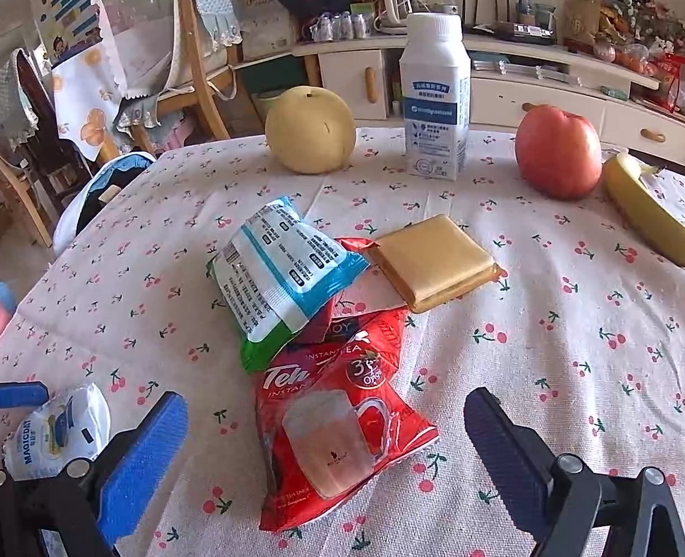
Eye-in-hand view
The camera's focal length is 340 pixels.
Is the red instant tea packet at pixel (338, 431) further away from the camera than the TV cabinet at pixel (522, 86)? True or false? false
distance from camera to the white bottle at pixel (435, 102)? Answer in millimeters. ~222 mm
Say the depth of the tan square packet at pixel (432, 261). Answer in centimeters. ~19.1 cm
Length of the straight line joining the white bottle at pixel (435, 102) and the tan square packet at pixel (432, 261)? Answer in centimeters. ~12.4 cm
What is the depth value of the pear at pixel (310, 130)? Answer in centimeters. ~26.2 cm
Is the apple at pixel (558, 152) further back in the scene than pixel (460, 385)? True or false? true
